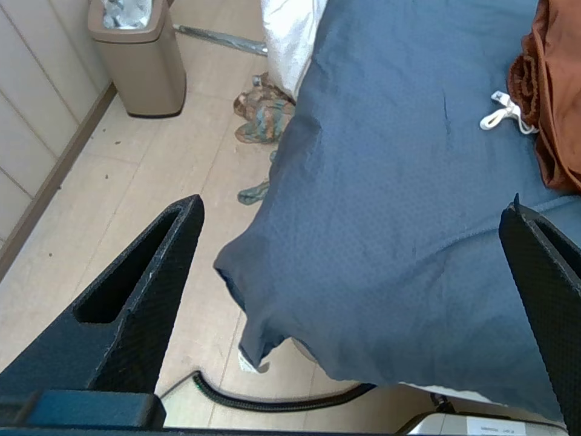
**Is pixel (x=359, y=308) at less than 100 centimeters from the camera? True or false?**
true

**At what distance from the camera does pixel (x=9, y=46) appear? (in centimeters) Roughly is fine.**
71 centimeters

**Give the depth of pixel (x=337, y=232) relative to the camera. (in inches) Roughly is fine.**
16 inches

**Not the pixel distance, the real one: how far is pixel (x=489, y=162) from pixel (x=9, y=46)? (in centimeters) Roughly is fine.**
79 centimeters

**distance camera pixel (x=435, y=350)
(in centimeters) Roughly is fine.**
39 centimeters

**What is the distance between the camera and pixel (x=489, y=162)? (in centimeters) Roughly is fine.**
42 centimeters

